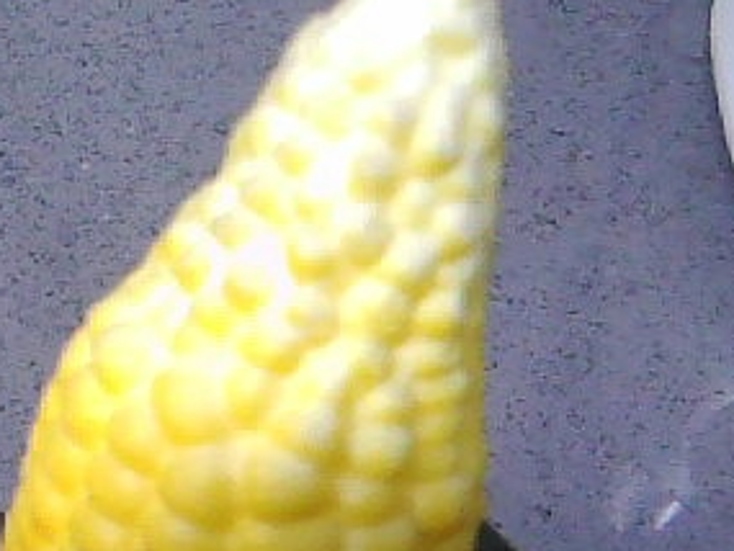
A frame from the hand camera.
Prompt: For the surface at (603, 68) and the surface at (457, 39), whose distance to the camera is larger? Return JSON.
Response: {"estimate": "surface at (603, 68)"}

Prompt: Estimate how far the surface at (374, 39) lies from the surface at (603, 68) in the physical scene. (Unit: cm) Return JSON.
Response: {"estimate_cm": 48.7}

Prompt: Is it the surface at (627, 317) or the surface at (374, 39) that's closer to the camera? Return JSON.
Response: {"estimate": "surface at (374, 39)"}

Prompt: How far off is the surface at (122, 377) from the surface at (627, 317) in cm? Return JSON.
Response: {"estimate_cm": 42.1}

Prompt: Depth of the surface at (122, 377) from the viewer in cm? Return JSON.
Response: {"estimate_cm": 9.5}

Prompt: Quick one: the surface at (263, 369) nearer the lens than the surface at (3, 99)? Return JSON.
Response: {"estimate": true}

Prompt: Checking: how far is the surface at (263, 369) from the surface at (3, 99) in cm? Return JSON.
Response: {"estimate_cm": 47.4}

